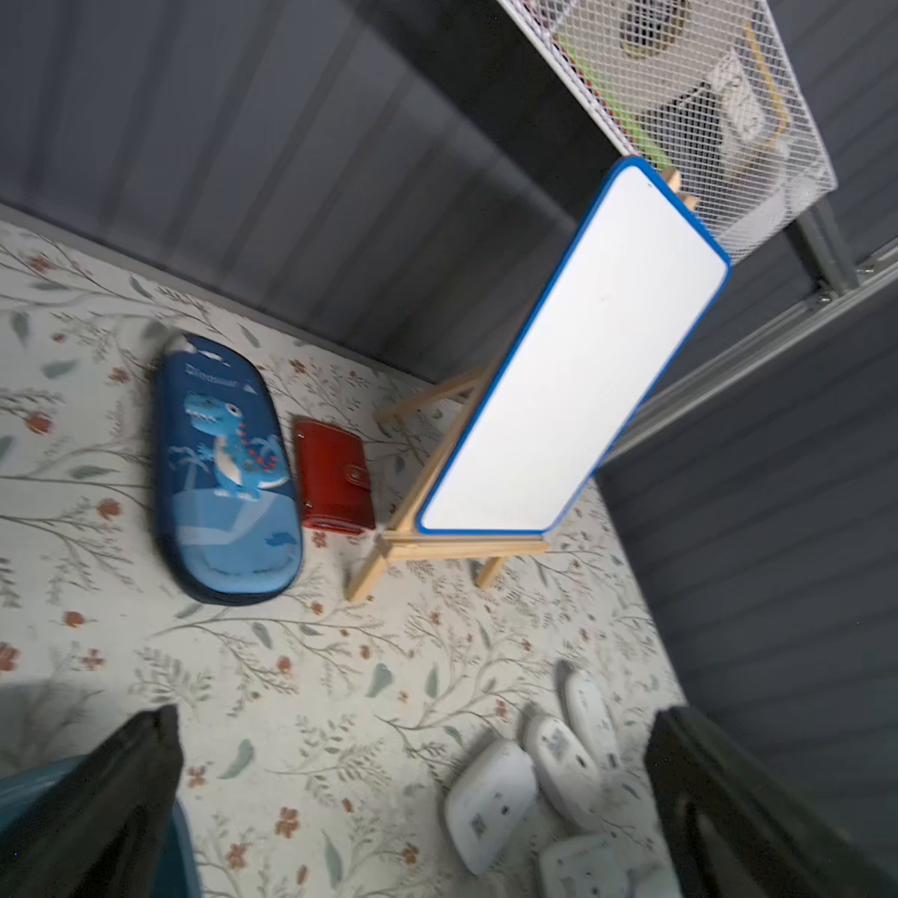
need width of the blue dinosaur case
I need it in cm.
10.1 cm
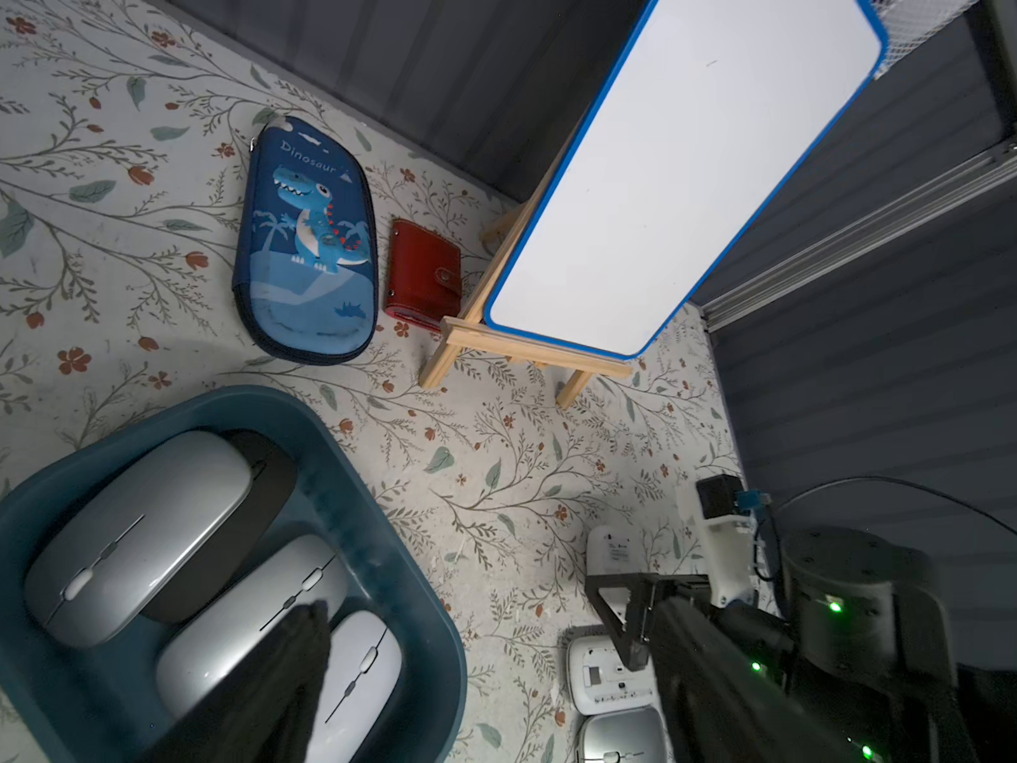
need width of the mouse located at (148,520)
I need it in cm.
5.6 cm
